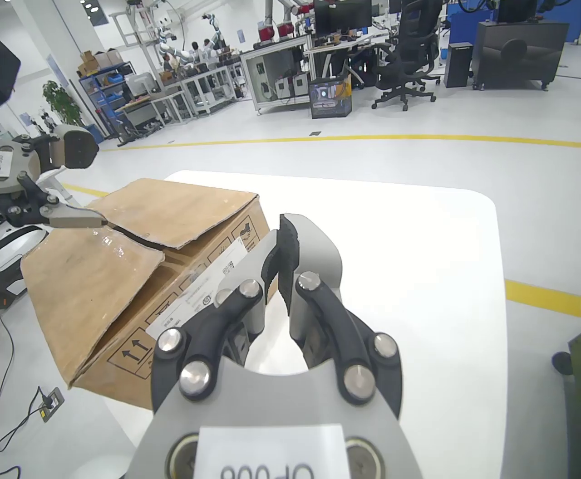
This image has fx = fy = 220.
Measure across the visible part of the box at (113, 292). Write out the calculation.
Real size ~ 24.6 cm
Opposite edges: (60, 373), (185, 184)
Size in pixels = sqrt((185 - 60)**2 + (373 - 184)**2) = 227 px
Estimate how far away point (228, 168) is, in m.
2.281
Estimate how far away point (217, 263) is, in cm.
23.5
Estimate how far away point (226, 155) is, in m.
2.584
